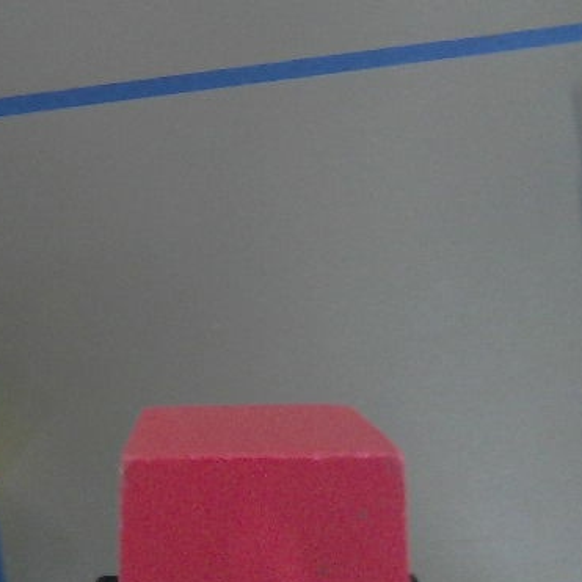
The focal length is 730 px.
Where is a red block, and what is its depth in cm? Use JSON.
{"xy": [243, 496], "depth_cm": 12.7}
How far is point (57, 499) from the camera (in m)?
0.42
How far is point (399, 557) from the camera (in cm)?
12.7
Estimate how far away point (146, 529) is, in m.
0.13
